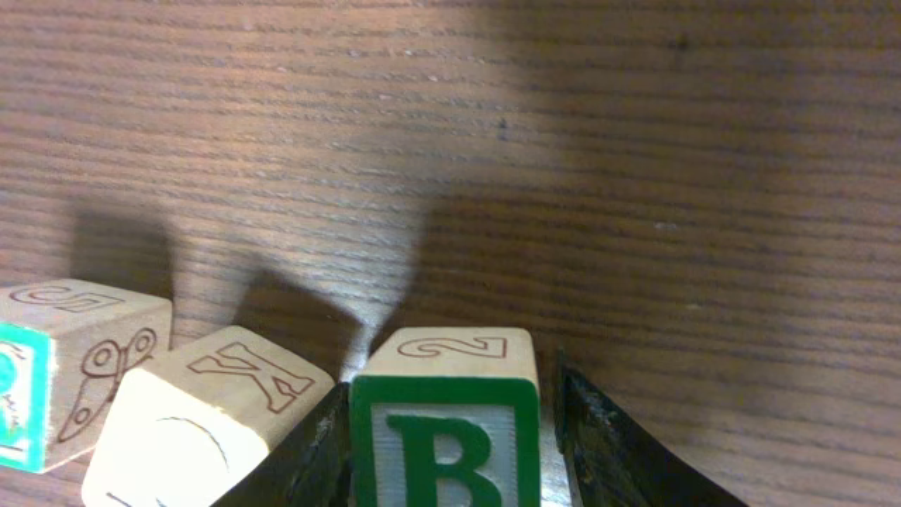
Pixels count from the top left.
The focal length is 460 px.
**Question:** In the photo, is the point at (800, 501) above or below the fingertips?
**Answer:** below

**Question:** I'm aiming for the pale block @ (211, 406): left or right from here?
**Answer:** left

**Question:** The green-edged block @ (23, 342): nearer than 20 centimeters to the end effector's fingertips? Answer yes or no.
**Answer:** yes

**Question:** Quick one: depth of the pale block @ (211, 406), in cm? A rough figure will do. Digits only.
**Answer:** 8

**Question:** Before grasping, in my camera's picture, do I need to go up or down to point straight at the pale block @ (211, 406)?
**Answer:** up

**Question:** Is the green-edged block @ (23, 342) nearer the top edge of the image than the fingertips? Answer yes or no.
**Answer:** yes

